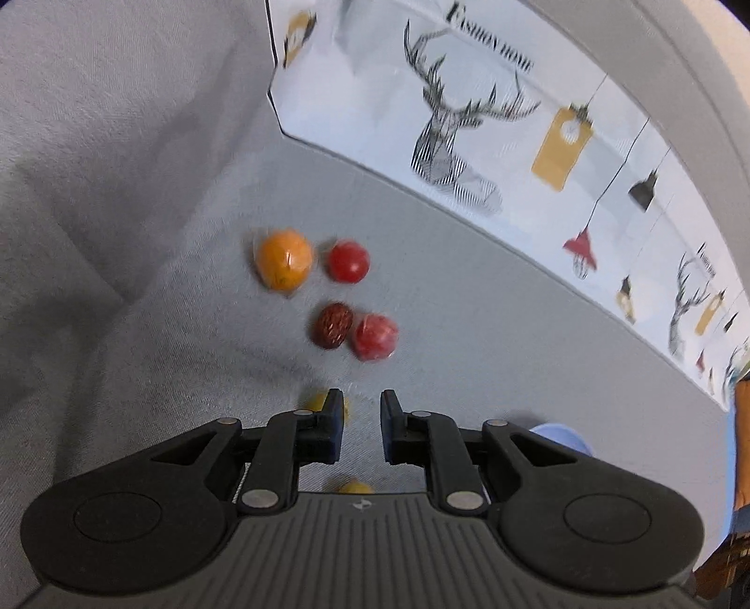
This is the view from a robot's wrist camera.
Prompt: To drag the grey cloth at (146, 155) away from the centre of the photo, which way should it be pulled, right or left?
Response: left

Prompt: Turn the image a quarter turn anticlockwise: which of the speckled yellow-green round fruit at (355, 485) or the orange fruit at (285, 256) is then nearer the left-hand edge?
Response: the orange fruit

